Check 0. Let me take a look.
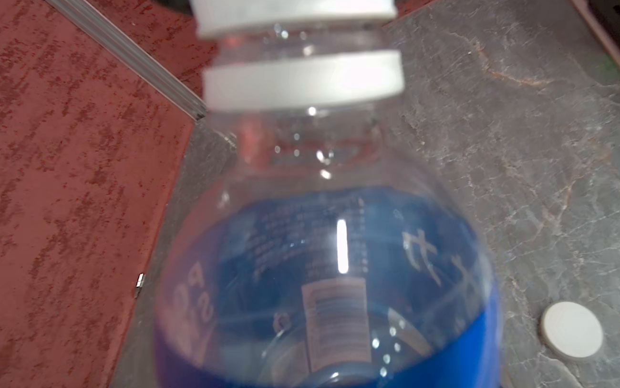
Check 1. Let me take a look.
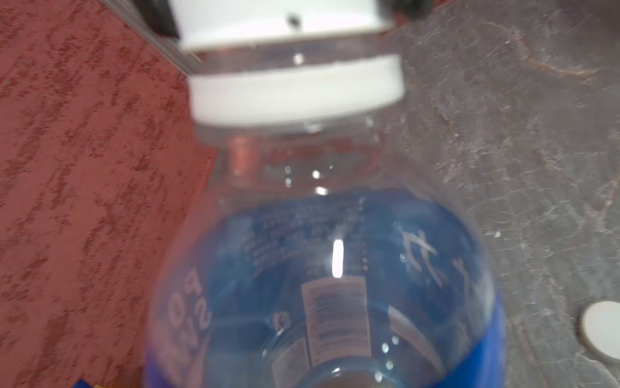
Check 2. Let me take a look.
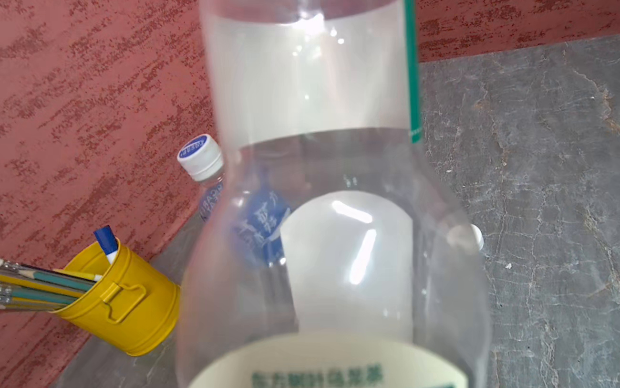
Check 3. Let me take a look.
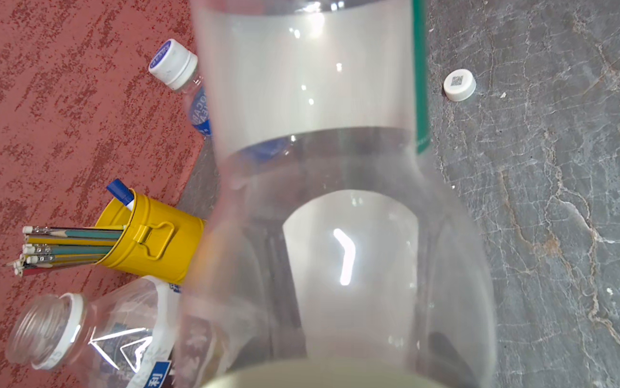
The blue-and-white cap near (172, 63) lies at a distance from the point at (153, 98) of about 40.3 centimetres.
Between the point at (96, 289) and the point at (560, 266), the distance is 60.8 centimetres.
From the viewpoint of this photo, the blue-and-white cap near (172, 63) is 25.0 centimetres away.
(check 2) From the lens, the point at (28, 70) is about 46.7 centimetres away.
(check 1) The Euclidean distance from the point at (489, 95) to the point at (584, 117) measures 10.6 centimetres.
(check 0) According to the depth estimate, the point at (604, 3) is 31.1 centimetres from the camera.
